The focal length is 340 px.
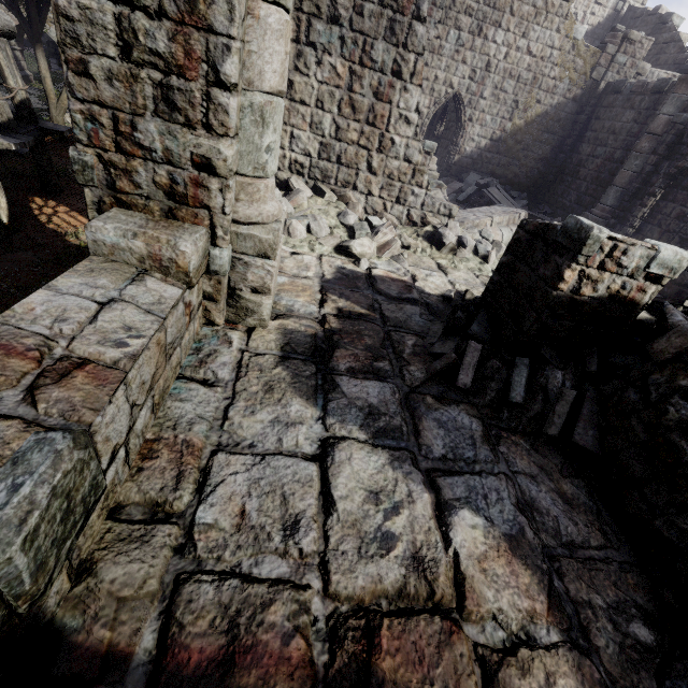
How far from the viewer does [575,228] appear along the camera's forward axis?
378 centimetres

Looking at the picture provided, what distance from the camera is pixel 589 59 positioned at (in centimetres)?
1524

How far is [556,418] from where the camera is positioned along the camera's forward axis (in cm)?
389

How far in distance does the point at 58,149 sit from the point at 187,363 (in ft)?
54.5

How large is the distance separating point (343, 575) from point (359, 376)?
2.10m

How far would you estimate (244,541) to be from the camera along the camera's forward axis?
7.68 feet

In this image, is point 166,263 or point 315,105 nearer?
point 166,263

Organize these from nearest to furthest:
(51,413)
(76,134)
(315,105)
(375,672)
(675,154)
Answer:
(51,413) → (375,672) → (76,134) → (315,105) → (675,154)

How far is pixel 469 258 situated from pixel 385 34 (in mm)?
4975

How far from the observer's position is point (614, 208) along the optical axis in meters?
13.9

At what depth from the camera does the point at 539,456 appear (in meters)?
3.72

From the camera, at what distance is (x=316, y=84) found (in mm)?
7293

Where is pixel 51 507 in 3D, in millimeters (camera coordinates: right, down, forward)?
(-1312, 734, 1541)

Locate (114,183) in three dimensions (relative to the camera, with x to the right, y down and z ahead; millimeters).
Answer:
(-2094, -1466, 3139)

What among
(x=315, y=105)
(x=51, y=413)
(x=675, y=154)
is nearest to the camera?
(x=51, y=413)

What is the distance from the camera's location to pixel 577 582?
106 inches

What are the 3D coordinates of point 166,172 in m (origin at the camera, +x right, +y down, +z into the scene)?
(-1.61, -1.55, 3.11)

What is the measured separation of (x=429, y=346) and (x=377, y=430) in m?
1.97

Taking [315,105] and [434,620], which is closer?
[434,620]

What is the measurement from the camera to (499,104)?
16.1 meters

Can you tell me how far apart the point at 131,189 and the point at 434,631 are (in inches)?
167

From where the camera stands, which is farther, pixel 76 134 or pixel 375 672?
pixel 76 134

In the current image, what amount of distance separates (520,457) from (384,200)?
23.2ft
